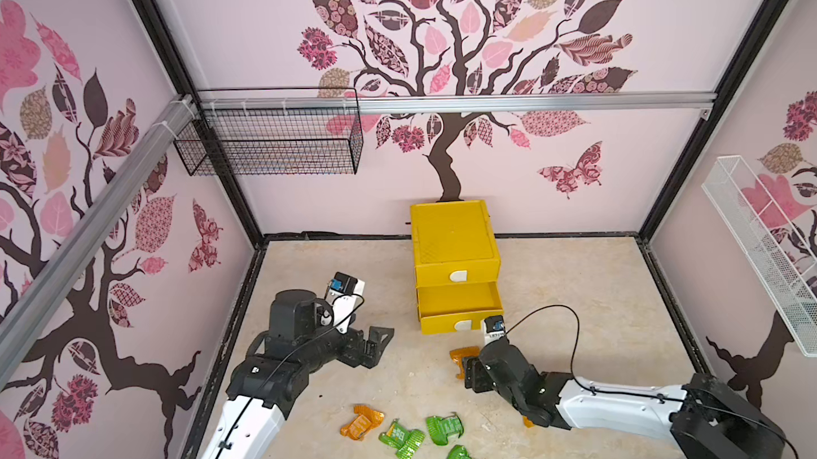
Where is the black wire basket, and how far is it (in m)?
(229, 132), 1.070 m
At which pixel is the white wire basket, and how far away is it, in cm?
(799, 292), 76.2 cm
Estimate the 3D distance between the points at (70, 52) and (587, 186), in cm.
113.3
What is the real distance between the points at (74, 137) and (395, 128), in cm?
62.7
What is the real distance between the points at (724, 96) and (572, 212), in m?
0.433
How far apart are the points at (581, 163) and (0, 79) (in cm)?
112.4
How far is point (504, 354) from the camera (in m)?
0.666
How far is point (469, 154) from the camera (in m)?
1.083
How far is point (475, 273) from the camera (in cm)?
89.7
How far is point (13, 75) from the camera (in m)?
0.548
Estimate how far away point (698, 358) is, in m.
1.026
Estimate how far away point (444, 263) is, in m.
0.879
